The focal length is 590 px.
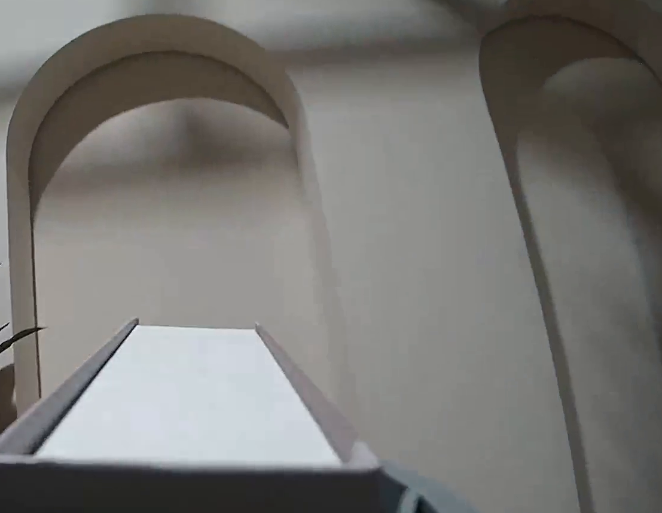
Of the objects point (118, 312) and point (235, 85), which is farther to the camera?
point (235, 85)

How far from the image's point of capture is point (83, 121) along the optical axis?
1636 mm

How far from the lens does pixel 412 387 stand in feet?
4.645

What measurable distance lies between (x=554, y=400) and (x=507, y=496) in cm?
25.4

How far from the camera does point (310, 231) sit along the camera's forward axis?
166.1cm

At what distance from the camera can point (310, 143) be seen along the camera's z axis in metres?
1.545

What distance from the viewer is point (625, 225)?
1865 millimetres

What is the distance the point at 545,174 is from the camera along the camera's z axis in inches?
73.24

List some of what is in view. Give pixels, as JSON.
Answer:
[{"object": "book", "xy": [185, 405]}]

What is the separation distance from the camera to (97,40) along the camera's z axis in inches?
61.51

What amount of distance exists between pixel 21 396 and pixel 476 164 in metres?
1.288

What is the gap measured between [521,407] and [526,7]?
1.221 metres

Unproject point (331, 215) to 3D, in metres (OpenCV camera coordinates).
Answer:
(0.008, -0.102, 1.491)

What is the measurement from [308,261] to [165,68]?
741 millimetres

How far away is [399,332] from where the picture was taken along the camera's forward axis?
1444mm

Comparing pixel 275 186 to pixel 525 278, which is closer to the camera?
pixel 525 278

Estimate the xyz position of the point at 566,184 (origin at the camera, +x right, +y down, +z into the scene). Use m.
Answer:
(0.706, -0.215, 1.864)

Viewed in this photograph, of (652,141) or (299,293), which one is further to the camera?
(652,141)
